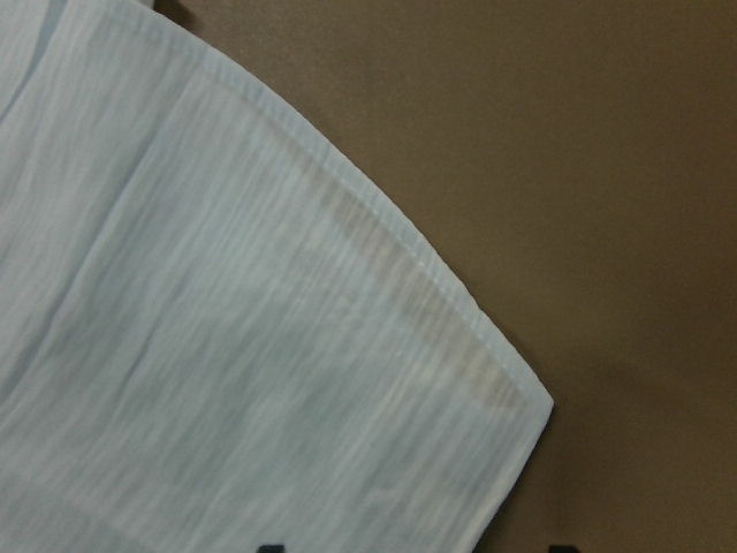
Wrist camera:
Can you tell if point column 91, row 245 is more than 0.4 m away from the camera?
no
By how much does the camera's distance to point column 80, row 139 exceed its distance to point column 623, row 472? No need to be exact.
0.03 m
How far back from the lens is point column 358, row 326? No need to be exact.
0.17 m
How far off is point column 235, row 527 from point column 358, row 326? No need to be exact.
0.07 m
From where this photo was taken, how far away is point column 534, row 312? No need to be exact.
0.16 m
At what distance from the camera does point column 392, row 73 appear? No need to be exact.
0.18 m
